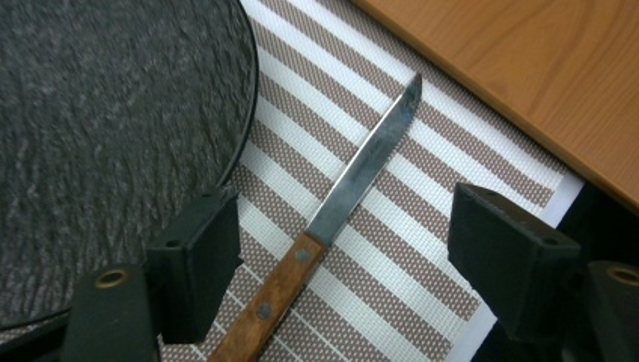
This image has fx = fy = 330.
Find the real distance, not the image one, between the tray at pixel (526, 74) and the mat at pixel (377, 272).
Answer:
Between the tray at pixel (526, 74) and the mat at pixel (377, 272), the distance is 14.1 centimetres.
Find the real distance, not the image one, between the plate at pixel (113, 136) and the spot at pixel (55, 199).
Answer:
Between the plate at pixel (113, 136) and the spot at pixel (55, 199), the distance is 3.9 centimetres.
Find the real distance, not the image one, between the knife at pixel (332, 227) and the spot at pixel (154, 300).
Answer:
Between the knife at pixel (332, 227) and the spot at pixel (154, 300), the distance is 10.3 centimetres.
